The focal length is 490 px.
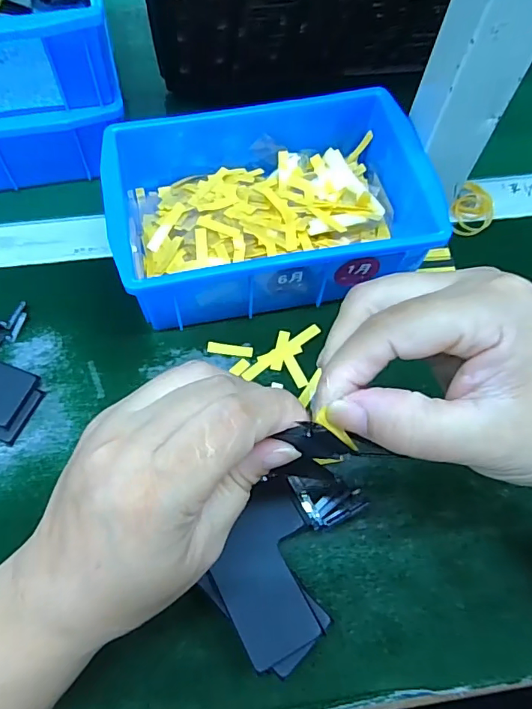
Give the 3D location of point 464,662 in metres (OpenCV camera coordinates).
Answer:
(0.101, 0.158, 0.247)

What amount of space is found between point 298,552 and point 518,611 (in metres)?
0.119

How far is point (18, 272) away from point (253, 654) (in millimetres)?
290

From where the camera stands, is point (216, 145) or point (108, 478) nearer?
point (108, 478)

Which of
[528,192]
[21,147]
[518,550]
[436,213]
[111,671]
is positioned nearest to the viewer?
[111,671]

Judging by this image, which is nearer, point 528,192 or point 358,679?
point 358,679

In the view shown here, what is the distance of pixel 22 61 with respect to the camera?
0.304 metres

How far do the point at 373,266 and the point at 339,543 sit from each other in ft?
0.549

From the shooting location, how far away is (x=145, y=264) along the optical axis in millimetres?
329

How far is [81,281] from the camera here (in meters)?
0.343

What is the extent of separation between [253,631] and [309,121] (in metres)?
0.331

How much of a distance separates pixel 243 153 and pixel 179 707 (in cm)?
35.4

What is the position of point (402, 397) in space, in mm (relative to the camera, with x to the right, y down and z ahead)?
(45, 14, 162)

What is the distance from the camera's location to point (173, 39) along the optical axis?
0.379 meters

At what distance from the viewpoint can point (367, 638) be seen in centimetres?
24.8

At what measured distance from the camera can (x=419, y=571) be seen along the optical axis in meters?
0.266

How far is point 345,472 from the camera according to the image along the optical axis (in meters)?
0.291

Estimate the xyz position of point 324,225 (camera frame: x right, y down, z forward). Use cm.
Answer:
(3.9, -8.6, 33.6)

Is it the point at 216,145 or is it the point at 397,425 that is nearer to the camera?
the point at 397,425

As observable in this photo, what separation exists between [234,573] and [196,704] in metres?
0.066

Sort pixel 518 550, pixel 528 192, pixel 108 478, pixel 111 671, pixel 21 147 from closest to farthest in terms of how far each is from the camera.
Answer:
pixel 108 478, pixel 111 671, pixel 518 550, pixel 21 147, pixel 528 192

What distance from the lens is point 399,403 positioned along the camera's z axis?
6.27 inches

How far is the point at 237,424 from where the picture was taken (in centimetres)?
14.9
